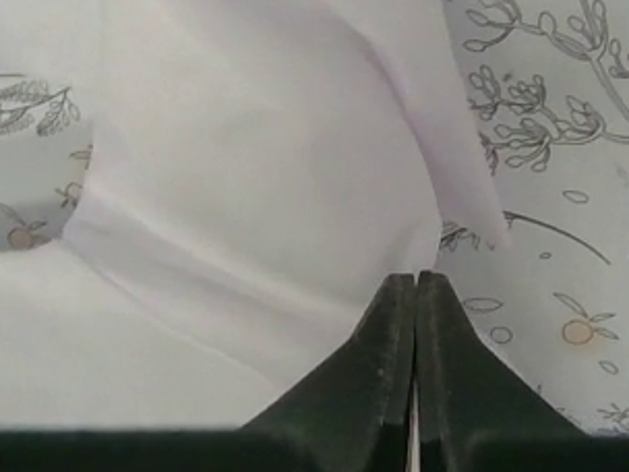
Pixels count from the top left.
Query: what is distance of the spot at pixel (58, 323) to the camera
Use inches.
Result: ~10.5 in.
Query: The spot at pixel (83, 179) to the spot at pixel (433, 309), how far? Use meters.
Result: ~0.166 m.
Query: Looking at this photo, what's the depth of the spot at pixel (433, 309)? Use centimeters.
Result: ~12.1 cm.
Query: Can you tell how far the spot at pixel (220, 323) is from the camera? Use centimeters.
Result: ~24.5 cm.
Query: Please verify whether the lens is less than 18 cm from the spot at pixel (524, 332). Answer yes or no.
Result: No.
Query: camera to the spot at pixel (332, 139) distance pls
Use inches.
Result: ~8.3 in.
